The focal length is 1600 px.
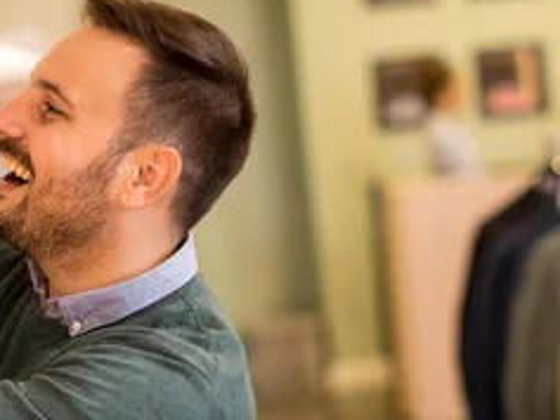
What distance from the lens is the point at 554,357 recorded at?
3553mm

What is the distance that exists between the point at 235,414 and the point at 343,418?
600 cm

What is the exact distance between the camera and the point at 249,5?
349 inches

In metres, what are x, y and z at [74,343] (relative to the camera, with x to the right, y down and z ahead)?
(-0.21, 0.14, 1.63)

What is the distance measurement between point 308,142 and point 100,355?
6925 mm

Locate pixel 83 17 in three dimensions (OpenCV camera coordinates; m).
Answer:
(-0.22, -0.21, 1.77)

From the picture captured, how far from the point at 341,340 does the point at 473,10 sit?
1.87 meters

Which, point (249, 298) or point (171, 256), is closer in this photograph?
point (171, 256)

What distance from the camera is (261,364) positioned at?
8252 millimetres

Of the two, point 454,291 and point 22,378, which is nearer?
point 22,378

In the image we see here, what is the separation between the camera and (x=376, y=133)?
27.8 ft

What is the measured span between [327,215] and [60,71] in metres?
6.79

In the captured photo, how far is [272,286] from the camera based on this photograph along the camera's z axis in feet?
29.3

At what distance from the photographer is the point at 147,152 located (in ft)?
5.50

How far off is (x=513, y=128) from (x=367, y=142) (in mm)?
800

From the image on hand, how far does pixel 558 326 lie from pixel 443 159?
13.4ft

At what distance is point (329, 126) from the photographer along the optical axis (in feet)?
27.7

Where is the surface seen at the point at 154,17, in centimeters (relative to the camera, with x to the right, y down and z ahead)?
(-13, -20, 170)

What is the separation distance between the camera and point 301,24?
27.7 feet

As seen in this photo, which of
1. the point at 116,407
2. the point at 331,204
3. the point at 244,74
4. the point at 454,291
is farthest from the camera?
the point at 331,204

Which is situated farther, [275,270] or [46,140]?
[275,270]

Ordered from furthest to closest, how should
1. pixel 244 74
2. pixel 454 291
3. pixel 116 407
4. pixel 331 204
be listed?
pixel 331 204, pixel 454 291, pixel 244 74, pixel 116 407

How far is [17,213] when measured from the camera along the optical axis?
1641mm
